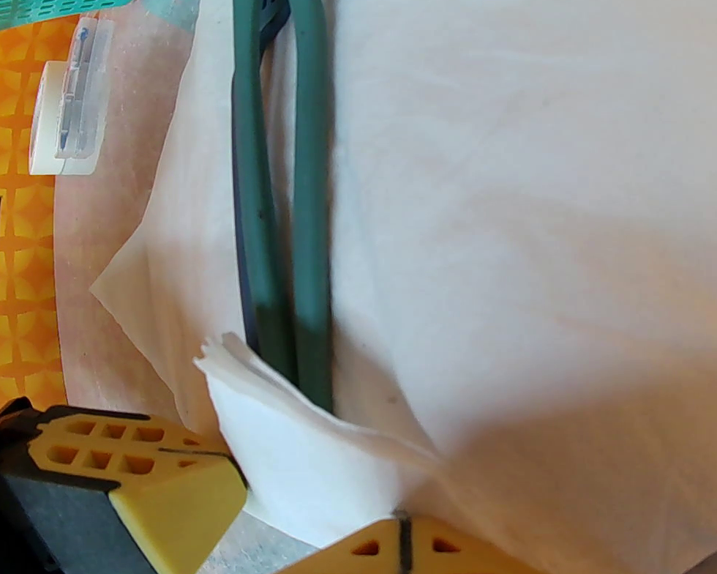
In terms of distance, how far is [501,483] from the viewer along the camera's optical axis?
76mm

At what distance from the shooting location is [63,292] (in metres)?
0.41

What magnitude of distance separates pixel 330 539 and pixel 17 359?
557 mm

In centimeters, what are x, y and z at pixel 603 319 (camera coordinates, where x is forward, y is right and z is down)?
(6.3, 3.4, 0.5)

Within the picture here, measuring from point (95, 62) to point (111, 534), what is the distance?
35.5 centimetres

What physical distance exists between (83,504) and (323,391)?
68 millimetres

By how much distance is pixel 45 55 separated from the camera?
47.7cm

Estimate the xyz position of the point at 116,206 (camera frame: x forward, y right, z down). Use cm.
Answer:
(23.8, -13.1, -4.3)

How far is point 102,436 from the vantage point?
0.403 feet

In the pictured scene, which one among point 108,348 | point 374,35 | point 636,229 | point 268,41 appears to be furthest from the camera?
point 108,348

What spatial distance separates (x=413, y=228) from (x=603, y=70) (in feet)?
0.14

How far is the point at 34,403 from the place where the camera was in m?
0.49

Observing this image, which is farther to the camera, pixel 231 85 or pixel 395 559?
pixel 231 85

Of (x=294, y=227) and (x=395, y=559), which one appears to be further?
(x=294, y=227)

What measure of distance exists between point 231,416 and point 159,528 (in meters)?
0.04

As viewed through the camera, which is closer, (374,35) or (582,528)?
(582,528)

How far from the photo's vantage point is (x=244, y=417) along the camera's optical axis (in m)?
0.11

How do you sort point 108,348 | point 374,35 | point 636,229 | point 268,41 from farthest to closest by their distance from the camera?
point 108,348 > point 268,41 > point 374,35 > point 636,229

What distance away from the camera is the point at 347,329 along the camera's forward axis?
0.332 ft

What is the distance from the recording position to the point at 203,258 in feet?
0.49

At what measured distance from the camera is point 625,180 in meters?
0.06

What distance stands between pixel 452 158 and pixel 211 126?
9.2 centimetres

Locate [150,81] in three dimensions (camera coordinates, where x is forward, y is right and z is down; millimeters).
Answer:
(199, -99, -95)
